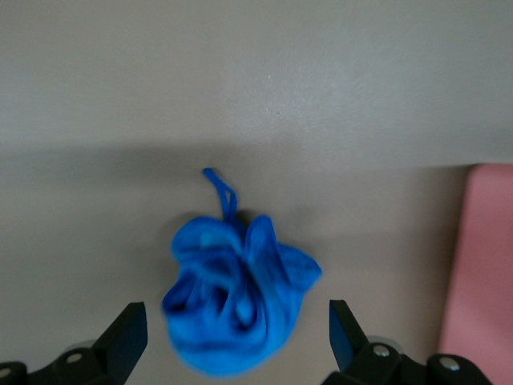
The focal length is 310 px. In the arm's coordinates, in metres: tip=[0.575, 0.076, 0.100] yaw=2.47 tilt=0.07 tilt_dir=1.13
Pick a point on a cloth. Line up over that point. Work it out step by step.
Cloth: pixel (232, 305)
Where the gripper would land: (240, 266)
Offset right in the image ≈ -0.006 m
Offset up in the image ≈ -0.028 m
Image right, in the arm's axes = (cos(yaw), sin(yaw)) = (cos(2.47), sin(2.47)) = (-0.783, 0.622)
Image up, in the arm's axes = (-sin(yaw), cos(yaw)) = (-0.622, -0.783)
Move = offset right × image right + offset up × image up = -0.006 × (-0.783, 0.622) + (-0.028) × (-0.622, -0.783) = (0.022, 0.018) m
Target = tip + move = (0.575, 0.076) + (0.022, 0.018) = (0.597, 0.094) m
Distance to move = √(0.022² + 0.018²) = 0.028 m
Lined up before moving (within 0.02 m)? 0.028 ≥ 0.02, so no
